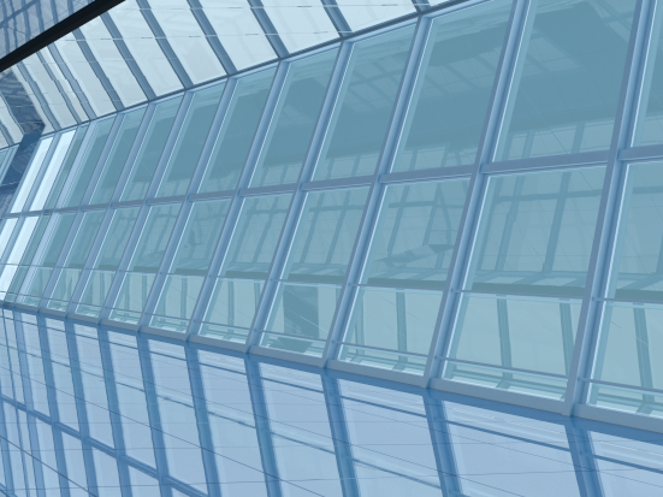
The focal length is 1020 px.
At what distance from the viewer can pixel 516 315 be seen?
48.4 m

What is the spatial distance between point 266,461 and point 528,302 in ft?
144

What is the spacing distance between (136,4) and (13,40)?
9.34ft

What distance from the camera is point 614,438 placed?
8029 mm

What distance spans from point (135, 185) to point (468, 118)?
16.7 metres

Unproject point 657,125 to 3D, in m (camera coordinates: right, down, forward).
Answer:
(17.00, -6.31, 54.34)

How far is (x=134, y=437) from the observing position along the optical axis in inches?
254

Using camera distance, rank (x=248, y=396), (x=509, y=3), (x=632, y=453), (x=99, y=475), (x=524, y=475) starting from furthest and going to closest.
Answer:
(x=509, y=3) → (x=248, y=396) → (x=632, y=453) → (x=524, y=475) → (x=99, y=475)

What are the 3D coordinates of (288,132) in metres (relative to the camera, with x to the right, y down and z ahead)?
(-1.69, -4.42, 40.69)

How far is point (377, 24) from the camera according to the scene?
46.5 ft

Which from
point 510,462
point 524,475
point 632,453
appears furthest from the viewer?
point 632,453

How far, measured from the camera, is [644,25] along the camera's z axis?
33.0 ft

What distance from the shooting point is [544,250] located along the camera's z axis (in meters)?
49.8

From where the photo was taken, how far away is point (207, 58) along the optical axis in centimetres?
1575

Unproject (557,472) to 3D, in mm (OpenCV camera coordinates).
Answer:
(1242, 1164, 6318)

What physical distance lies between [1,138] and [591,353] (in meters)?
22.6

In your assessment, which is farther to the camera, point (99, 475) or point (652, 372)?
point (652, 372)

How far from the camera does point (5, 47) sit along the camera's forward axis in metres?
13.0

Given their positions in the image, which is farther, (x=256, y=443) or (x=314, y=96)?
(x=314, y=96)

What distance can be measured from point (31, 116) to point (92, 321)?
5200mm

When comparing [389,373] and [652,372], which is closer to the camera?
[389,373]

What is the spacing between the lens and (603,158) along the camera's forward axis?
9.95m

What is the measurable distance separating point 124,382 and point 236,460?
3863 millimetres
